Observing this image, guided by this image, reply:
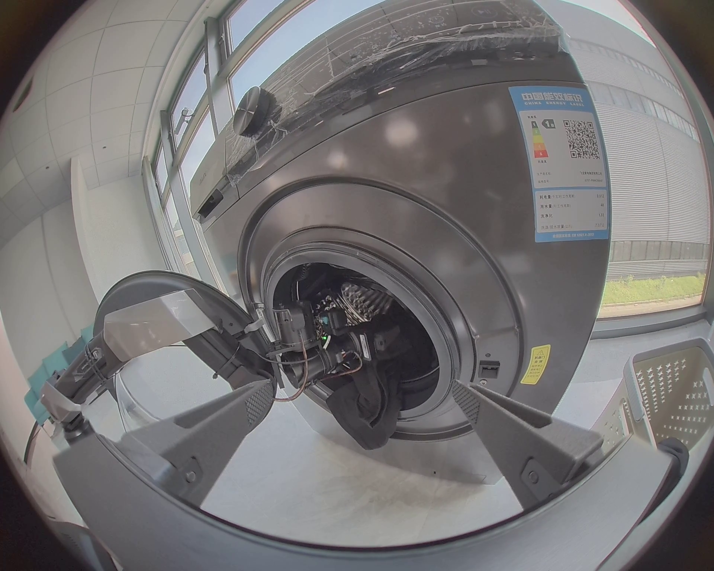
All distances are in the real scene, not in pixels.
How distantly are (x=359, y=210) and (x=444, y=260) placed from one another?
0.09 m

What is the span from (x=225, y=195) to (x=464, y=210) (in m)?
0.31

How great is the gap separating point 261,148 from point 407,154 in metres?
0.16

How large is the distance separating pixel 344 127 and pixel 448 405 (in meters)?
0.33

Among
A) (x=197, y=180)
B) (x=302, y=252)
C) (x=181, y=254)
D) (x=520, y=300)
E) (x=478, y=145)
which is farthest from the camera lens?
(x=181, y=254)

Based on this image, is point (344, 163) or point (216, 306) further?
point (216, 306)

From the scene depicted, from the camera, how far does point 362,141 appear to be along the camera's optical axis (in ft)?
0.43

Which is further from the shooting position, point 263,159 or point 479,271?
point 263,159

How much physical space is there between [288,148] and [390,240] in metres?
0.14

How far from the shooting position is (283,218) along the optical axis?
21.9 centimetres

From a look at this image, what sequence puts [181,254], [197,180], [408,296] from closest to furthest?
[408,296]
[197,180]
[181,254]

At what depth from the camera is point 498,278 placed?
130 mm

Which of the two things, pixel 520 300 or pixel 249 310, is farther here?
pixel 249 310

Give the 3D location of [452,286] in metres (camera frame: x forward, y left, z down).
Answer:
(0.156, -0.082, 0.001)

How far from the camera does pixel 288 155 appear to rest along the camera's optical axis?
0.537 feet

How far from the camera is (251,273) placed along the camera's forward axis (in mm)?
311

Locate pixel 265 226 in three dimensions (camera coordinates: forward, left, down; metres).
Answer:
(0.241, 0.125, -0.079)

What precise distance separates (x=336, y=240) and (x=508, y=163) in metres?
0.16

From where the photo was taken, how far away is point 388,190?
0.14 m

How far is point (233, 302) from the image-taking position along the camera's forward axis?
329mm

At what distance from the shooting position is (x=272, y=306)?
0.32 m

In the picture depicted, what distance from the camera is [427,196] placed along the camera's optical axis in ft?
0.43

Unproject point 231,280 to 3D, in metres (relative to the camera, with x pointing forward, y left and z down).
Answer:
(0.344, 0.251, -0.010)
